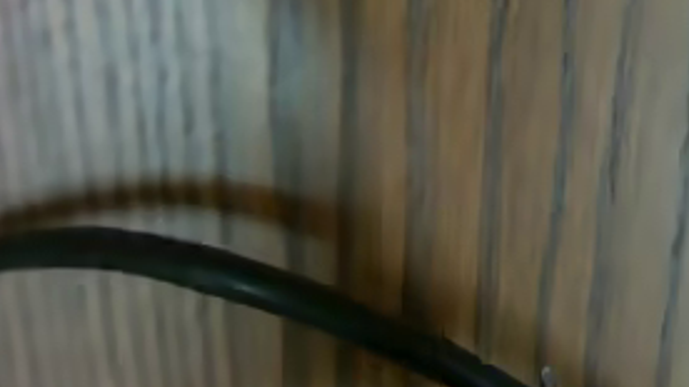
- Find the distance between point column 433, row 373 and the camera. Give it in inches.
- 4 in
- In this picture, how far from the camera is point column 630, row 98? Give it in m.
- 0.10 m
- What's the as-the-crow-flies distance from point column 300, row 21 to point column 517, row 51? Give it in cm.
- 3 cm
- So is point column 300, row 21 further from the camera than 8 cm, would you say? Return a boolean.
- true
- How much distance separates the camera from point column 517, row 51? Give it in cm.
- 10 cm
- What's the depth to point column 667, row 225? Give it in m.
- 0.10 m
